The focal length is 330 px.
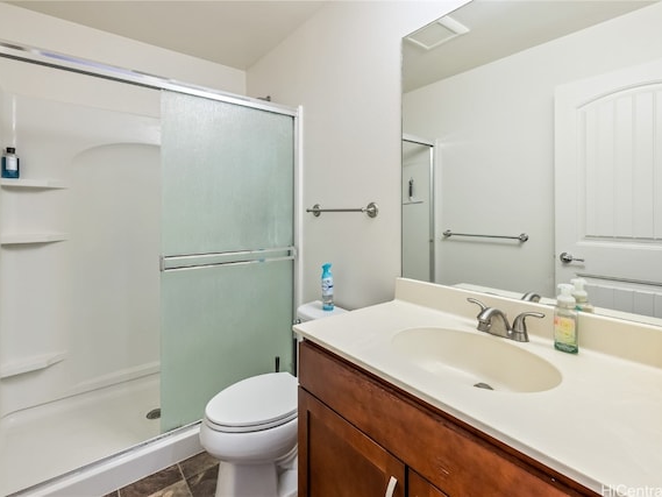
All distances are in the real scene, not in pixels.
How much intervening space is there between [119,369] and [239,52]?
7.33ft

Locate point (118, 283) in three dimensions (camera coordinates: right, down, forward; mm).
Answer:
(-1404, 230, 2143)

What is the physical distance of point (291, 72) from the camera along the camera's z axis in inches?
78.5

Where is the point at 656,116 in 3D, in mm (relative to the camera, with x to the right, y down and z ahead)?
(794, -321, 822)

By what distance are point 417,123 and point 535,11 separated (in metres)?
0.48

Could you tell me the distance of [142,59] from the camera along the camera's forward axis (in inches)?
80.6

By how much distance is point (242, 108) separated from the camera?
173 centimetres

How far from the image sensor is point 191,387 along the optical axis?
5.34 ft

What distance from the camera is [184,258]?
1.56m

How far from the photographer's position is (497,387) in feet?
3.03

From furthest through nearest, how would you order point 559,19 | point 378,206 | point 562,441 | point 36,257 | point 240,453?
point 36,257 > point 378,206 > point 240,453 > point 559,19 > point 562,441

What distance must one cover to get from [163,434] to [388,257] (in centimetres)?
135

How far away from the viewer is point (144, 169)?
222 centimetres

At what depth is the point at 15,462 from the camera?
57.3 inches

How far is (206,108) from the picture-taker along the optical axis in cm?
160

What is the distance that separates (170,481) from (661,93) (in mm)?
2158

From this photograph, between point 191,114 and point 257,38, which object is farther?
point 257,38

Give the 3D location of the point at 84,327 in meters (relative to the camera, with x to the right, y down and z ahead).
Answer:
(-1.53, 0.49, 2.02)

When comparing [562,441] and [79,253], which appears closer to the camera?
[562,441]

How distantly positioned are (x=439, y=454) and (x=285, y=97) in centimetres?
201

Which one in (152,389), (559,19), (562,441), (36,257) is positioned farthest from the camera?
(152,389)

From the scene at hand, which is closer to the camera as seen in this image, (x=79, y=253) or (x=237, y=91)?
(x=79, y=253)

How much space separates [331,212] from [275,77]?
1.07m
